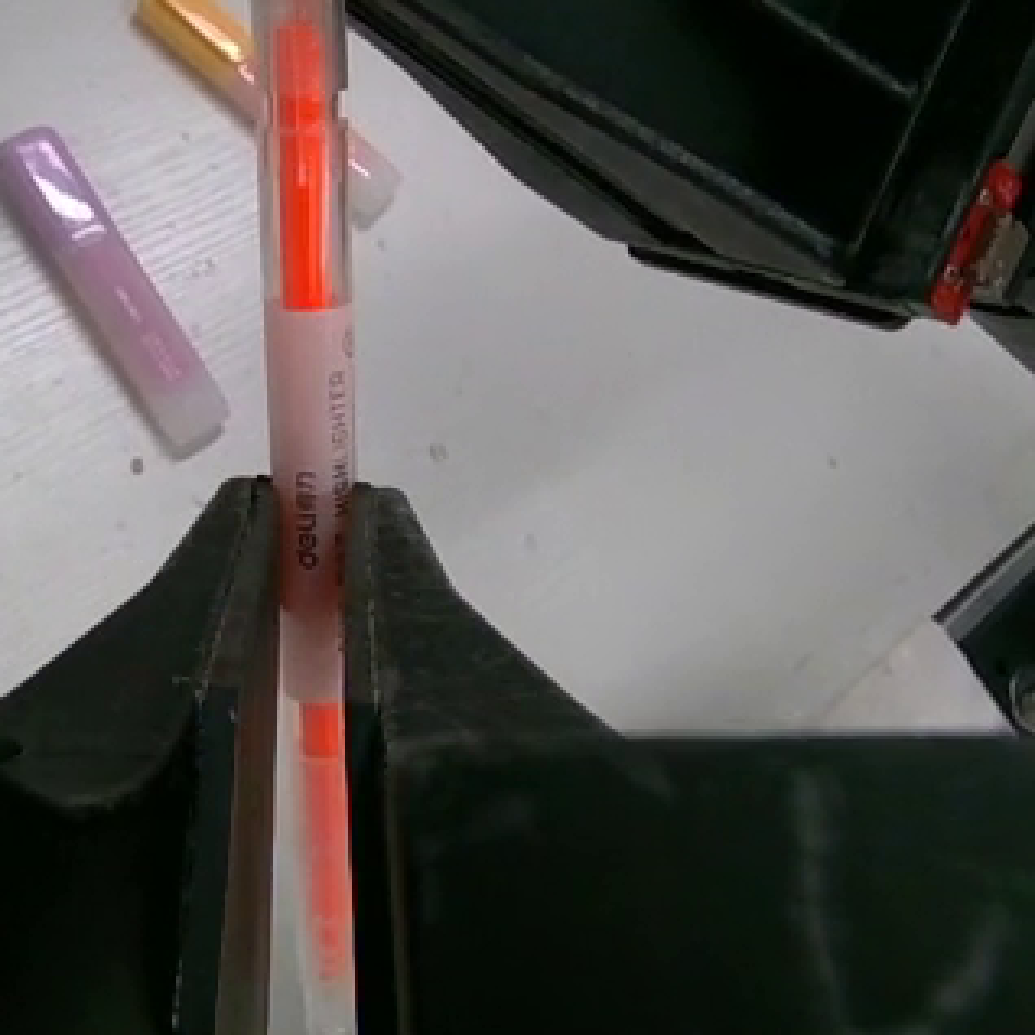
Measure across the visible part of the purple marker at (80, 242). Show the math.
True size ~ 12.1 cm
Edge pixels: (12, 136), (207, 440)
Size in the image = sqrt((207 - 12)**2 + (440 - 136)**2) = 361 px
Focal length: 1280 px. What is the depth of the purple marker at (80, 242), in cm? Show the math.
Depth = focal length * true size / size in the image = 1280 * 12.1 / 361 = 42.9 cm
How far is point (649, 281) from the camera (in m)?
0.520
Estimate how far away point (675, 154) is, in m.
0.142
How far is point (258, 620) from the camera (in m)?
0.102
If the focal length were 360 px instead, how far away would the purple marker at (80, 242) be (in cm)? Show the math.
Depth = focal length * true size / size in the image = 360 * 12.1 / 361 = 12.1 cm
